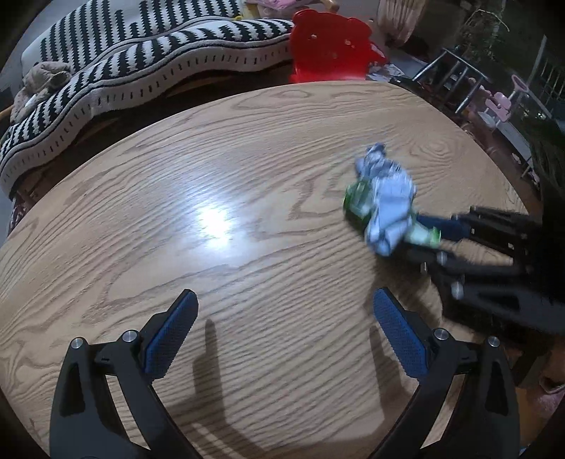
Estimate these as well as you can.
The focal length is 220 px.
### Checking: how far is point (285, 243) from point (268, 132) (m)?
0.132 m.

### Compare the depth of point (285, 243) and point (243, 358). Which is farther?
Point (285, 243).

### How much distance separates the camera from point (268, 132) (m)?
0.217 m.

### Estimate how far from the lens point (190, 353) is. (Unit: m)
0.111 m.

